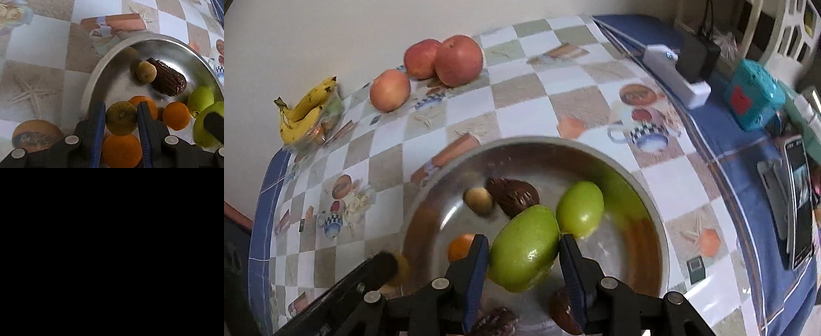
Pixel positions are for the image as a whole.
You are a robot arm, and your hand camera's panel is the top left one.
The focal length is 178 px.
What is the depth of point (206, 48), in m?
0.303
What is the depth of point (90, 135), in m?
0.082
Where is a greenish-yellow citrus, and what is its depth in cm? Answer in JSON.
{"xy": [121, 117], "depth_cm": 12.0}
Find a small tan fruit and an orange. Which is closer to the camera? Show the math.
Small tan fruit: at (146, 71), depth ≈ 20.5 cm
Orange: at (122, 152), depth ≈ 14.1 cm
Depths: 14.1 < 20.5
Closer to the camera: orange
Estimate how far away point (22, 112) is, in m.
0.142
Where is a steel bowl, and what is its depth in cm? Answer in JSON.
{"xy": [96, 75], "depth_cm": 15.6}
